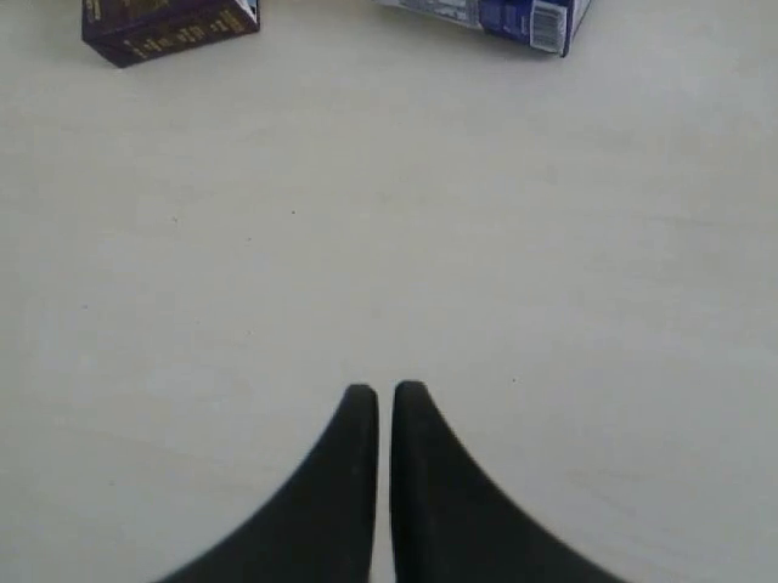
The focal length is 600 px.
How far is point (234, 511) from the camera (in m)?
0.270
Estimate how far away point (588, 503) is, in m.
0.236
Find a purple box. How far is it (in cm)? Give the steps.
Pixel: (130, 30)
Opposite edges: (82, 33), (248, 33)
Span in pixels = 248 - 82 = 166 px
Physical span ≈ 8.4 cm
Distance = focal length * physical span / span in pixels = 600 * 8.4 / 166 = 30.4 cm
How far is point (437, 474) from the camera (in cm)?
8.3
